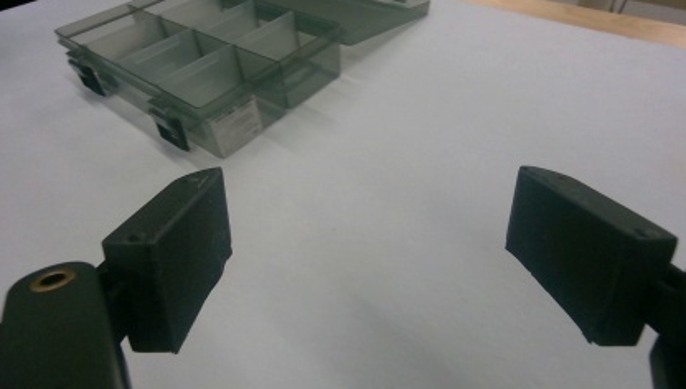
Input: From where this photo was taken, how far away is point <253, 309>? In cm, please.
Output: The camera is 16.5 centimeters from point <253, 309>.
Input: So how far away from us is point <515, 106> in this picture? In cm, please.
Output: 25.1 centimeters or so.
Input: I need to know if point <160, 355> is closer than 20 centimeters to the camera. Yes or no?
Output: yes
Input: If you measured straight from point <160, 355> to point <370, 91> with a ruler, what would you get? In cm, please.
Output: About 21.7 centimeters.
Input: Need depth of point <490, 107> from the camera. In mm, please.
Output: I'd estimate 251 millimeters.
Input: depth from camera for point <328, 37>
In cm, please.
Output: Point <328, 37> sits about 25.6 centimeters away.
